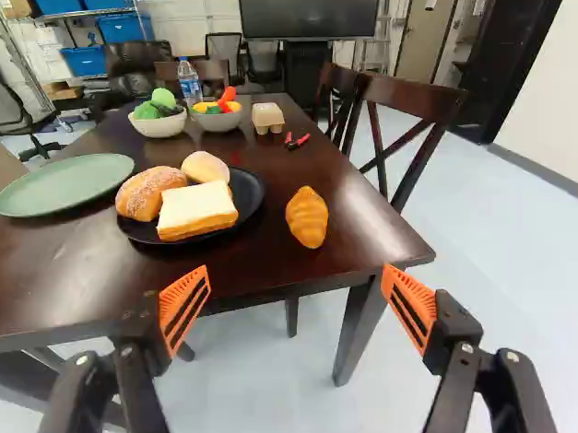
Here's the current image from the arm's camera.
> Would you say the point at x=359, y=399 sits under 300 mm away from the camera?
no
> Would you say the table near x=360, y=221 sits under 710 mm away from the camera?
yes
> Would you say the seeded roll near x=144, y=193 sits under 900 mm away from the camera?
yes
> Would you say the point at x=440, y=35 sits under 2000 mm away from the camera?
no
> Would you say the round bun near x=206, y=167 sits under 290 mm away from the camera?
no
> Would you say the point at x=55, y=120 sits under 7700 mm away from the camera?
yes
